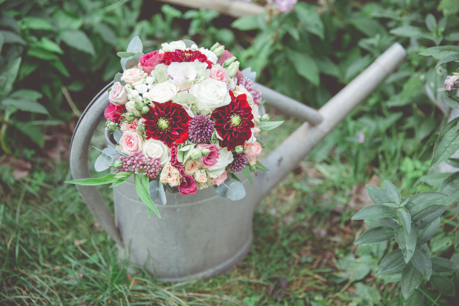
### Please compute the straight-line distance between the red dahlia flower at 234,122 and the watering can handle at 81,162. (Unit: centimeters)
27.5 cm.

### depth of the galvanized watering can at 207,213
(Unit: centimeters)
67.3 cm.

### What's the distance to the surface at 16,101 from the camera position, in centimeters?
87.5 cm.

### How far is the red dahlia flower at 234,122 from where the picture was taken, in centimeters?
51.1 cm.

